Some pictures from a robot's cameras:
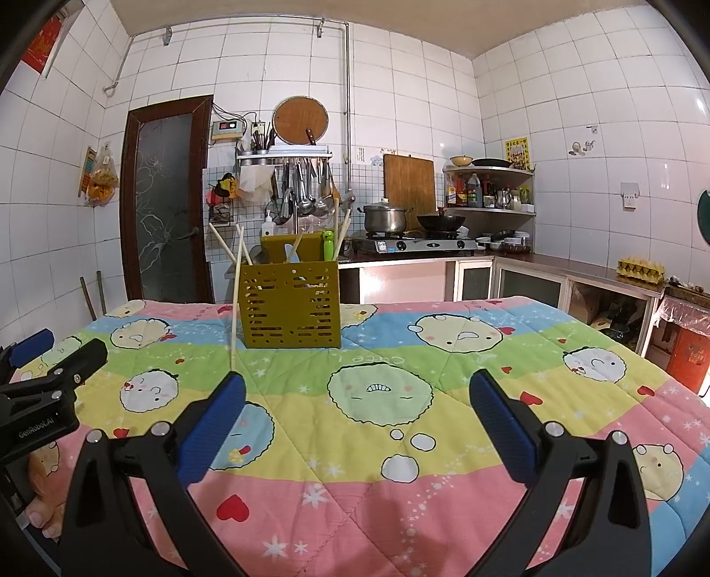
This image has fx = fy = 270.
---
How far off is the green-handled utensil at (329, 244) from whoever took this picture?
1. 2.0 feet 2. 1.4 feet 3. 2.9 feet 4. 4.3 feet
2

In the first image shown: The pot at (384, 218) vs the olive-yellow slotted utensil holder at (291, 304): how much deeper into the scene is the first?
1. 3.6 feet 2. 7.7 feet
1

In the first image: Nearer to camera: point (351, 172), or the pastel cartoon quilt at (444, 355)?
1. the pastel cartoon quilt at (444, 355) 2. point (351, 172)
1

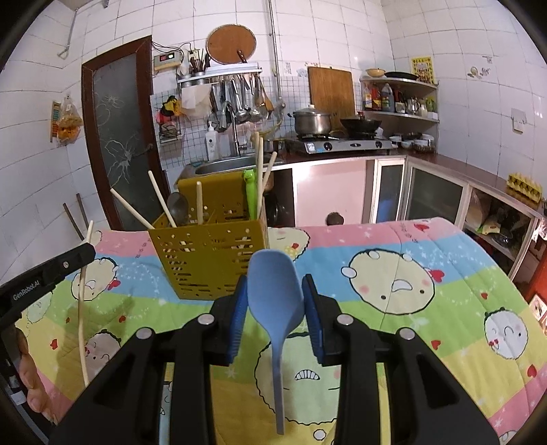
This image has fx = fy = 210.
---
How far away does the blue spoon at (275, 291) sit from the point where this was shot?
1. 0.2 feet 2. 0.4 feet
2

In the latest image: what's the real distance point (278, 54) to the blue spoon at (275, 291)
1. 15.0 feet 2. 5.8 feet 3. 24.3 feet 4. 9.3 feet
2

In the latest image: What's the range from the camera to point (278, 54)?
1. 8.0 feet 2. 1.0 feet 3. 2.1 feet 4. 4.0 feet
4

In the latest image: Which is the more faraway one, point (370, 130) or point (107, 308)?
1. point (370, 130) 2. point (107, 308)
1

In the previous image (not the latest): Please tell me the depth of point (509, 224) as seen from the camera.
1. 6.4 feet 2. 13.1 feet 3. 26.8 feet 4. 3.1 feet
1

